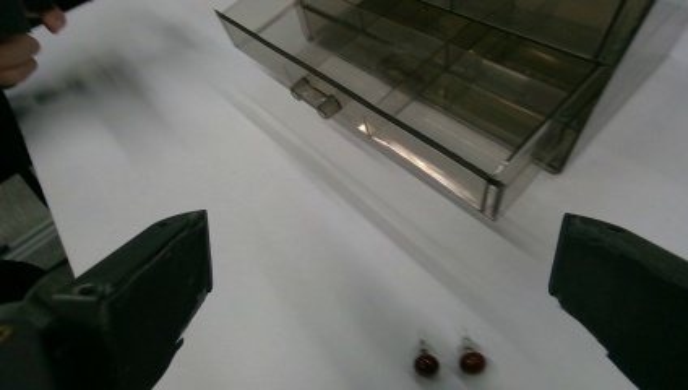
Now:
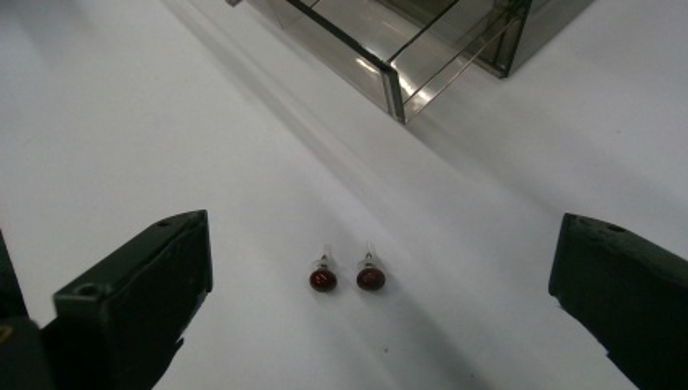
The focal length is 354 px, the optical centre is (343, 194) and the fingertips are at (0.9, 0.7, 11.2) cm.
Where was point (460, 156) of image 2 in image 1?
[530, 244]
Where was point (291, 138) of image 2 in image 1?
[371, 229]
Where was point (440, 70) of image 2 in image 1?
[517, 177]
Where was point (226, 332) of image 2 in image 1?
out of view
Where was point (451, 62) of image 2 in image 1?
[525, 170]
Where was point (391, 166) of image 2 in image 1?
[470, 253]
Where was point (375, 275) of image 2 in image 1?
[478, 359]
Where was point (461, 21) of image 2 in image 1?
[538, 139]
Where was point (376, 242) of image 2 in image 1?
[469, 326]
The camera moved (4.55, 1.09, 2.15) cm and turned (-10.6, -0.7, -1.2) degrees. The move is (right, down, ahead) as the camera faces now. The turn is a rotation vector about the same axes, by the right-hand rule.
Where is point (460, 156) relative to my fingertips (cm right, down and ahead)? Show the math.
Same point in image 1: (530, 244)
Lens distortion: small
Corrected for the turn = (530, 244) rotated by (10.6, 0.7, 1.2) degrees = (533, 182)
Shift in x = 533 - 460 = 73 px
Pixels from centre = 533 - 343 = 190 px
Depth = (focal length · move right - pixels from centre · move ahead) / shift = (354 · 4.55 - 190 · 2.15) / 73 = (1610.7 - 408.5) / 73 = 1202.2 / 73 = 16.5 cm
Right of the camera = (x - centre x) · depth / focal length = (460 - 343) · 16.5 / 354 = 5.5 cm
Down from the camera = (y - centre y) · depth / focal length = (156 - 194) · 16.5 / 354 = -1.8 cm
Offset = (right, down, depth) - fingertips = (5.5, -1.8, 16.5) - (0.9, 0.7, 11.2) = (4.6, -2.5, 5.3) cm
If I closed now, would that point be between the fingertips? no
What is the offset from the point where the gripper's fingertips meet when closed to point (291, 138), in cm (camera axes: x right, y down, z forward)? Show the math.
Same point in image 1: (371, 229)
Lens distortion: small
Corrected for the turn = (371, 229) rotated by (10.6, 0.7, 1.2) degrees = (375, 164)
Shift in x = 375 - 291 = 84 px
Pixels from centre = 375 - 343 = 32 px
Depth = (focal length · move right - pixels from centre · move ahead) / shift = (354 · 4.55 - 32 · 2.15) / 84 = (1610.7 - 68.8) / 84 = 1541.9 / 84 = 18.4 cm
Right of the camera = (x - centre x) · depth / focal length = (291 - 343) · 18.4 / 354 = -2.7 cm
Down from the camera = (y - centre y) · depth / focal length = (138 - 194) · 18.4 / 354 = -2.9 cm
Offset = (right, down, depth) - fingertips = (-2.7, -2.9, 18.4) - (0.9, 0.7, 11.2) = (-3.6, -3.6, 7.2) cm
If I closed now, would that point be between the fingertips? no
